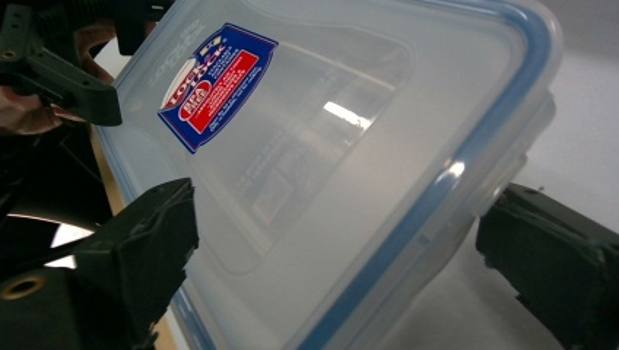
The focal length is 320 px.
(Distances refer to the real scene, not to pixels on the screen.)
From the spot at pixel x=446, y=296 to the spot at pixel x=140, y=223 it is 10.9 centimetres.
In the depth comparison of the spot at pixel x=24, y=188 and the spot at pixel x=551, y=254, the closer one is the spot at pixel x=551, y=254.
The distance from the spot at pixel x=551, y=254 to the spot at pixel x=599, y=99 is 8.9 centimetres.
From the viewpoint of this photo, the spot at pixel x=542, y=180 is 11.8 centimetres away.
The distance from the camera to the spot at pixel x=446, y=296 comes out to 12.0 centimetres.
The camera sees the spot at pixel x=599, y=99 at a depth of 11.8 centimetres.
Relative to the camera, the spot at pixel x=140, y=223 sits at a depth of 6.7 centimetres.
